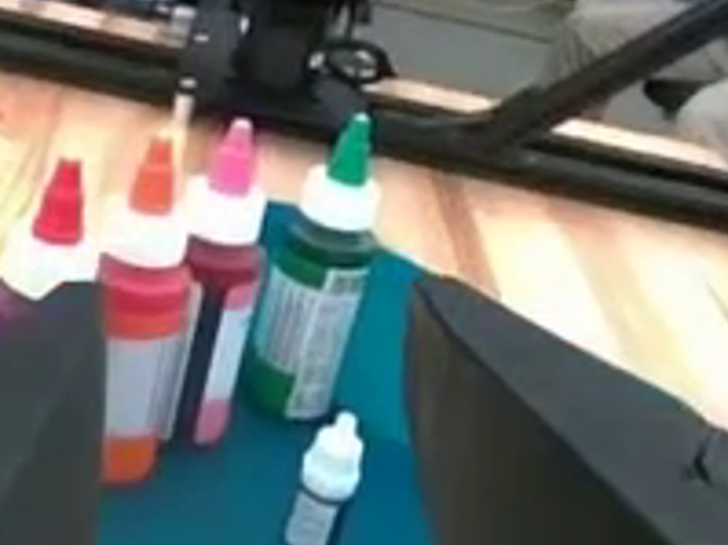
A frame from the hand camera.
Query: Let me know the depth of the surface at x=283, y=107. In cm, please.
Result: 75.9
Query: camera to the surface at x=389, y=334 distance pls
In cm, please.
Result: 48.1
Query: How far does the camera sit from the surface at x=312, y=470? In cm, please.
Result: 39.0
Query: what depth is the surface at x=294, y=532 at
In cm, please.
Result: 39.9
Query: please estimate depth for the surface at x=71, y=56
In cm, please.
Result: 76.7
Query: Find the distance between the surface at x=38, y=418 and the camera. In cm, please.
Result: 7.6
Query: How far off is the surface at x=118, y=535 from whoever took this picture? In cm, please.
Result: 38.4
